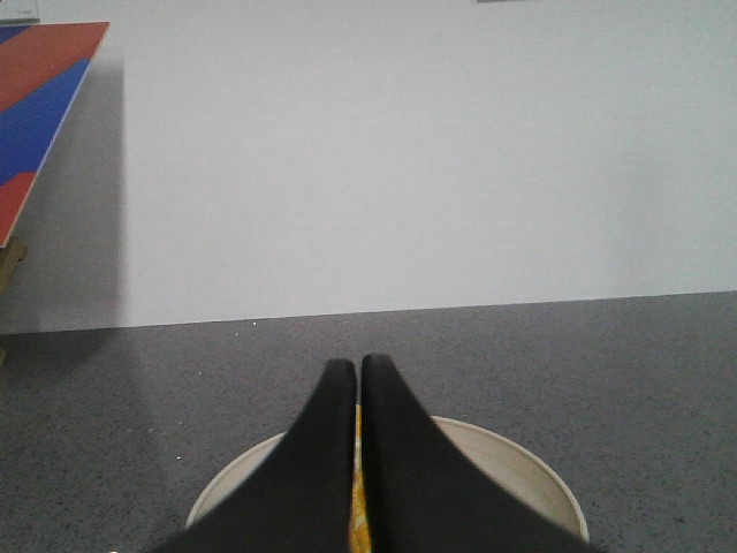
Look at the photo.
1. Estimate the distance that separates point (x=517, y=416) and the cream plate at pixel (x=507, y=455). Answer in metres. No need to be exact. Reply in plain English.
The cream plate at pixel (x=507, y=455) lies at a distance from point (x=517, y=416) of about 0.09 meters.
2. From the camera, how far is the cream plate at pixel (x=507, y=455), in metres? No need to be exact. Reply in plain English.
The depth of the cream plate at pixel (x=507, y=455) is 0.34 meters.
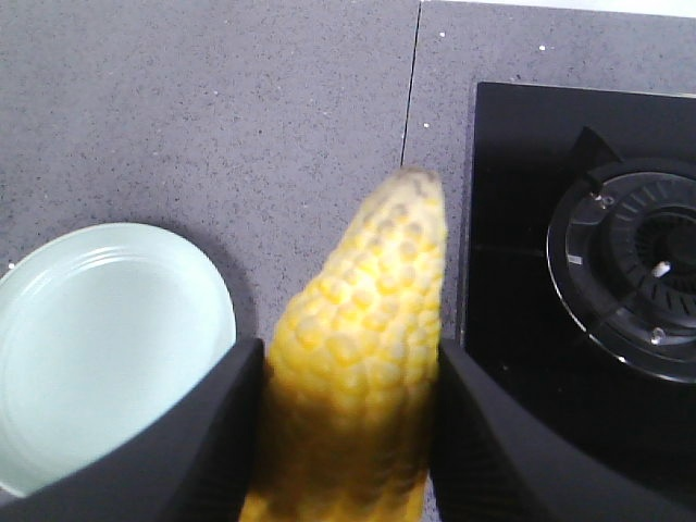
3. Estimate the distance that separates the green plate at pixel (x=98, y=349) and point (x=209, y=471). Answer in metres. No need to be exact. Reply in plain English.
Point (x=209, y=471) lies at a distance from the green plate at pixel (x=98, y=349) of about 0.36 meters.
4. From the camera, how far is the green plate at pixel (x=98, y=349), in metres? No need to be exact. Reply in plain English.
The depth of the green plate at pixel (x=98, y=349) is 0.40 meters.
